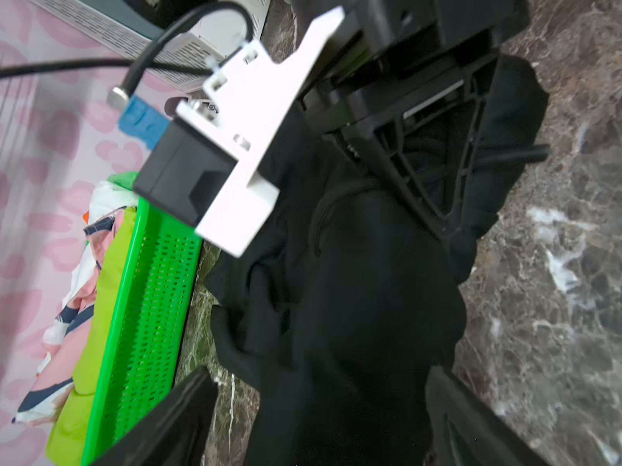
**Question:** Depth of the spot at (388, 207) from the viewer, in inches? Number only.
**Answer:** 4.8

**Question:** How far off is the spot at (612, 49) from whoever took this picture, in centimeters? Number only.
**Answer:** 12.9

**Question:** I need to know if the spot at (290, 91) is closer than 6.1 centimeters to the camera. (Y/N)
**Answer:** N

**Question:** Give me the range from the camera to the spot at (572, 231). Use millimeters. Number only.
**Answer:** 129

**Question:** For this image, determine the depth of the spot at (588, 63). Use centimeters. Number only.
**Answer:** 13.5

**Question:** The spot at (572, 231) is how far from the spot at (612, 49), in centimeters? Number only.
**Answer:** 9.2

